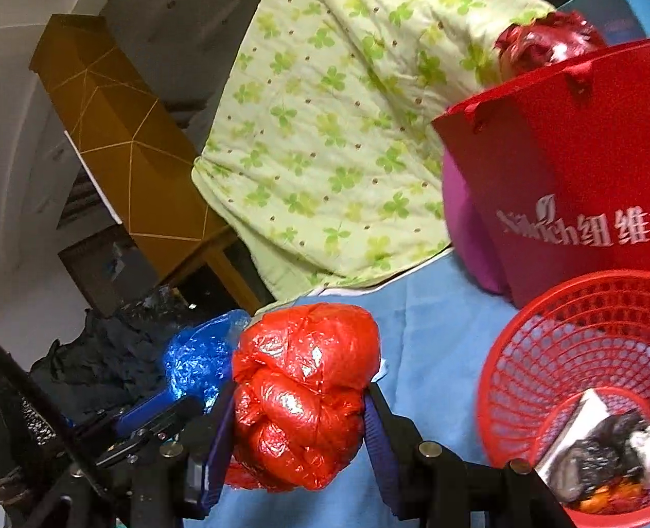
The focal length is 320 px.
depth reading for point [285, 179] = 1.23 m
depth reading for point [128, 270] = 3.94 m
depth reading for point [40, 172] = 2.28 m
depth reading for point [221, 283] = 1.32 m
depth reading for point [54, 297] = 3.28 m
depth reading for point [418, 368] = 0.49 m
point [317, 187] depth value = 1.20 m
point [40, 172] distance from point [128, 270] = 2.04 m
